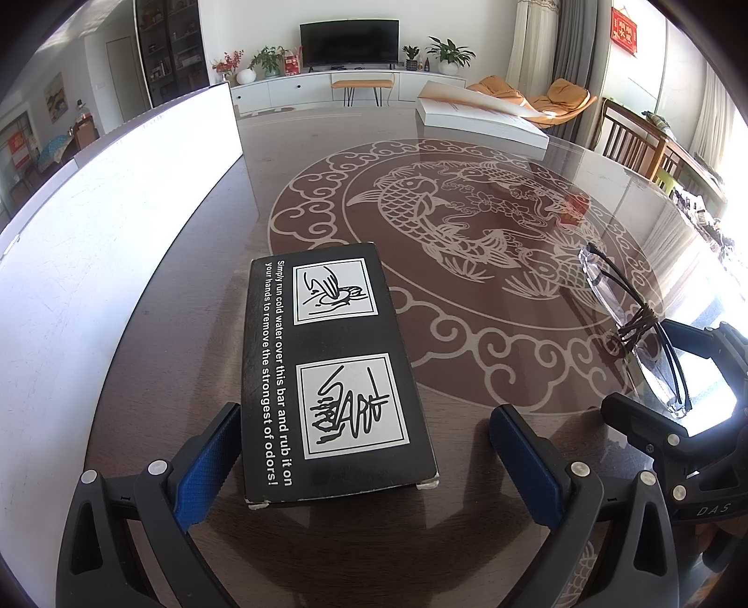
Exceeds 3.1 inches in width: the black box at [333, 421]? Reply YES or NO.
NO.
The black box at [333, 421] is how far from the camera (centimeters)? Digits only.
8.1
